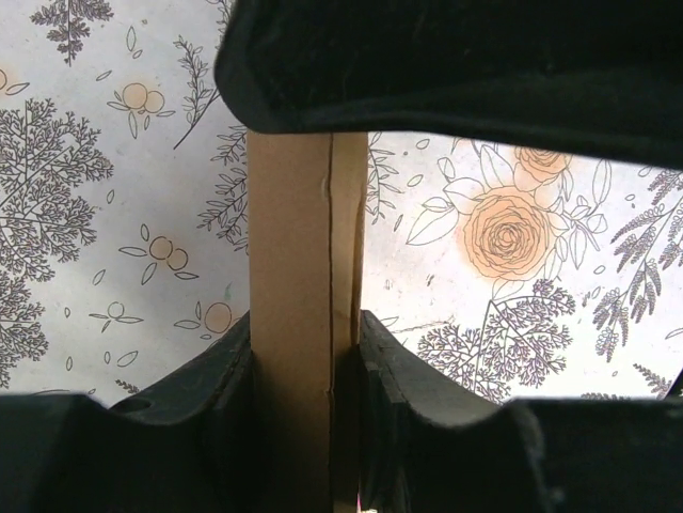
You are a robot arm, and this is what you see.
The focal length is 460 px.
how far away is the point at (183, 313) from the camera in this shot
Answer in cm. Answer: It's roughly 18.7 cm from the lens.
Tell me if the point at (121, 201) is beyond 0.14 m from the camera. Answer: yes
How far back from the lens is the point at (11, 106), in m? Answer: I'd say 0.172 m.
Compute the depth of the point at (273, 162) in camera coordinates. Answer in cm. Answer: Approximately 9.5 cm.
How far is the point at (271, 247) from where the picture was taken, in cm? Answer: Maybe 9.7 cm.
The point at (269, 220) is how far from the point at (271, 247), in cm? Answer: Somewhere around 0.6 cm.
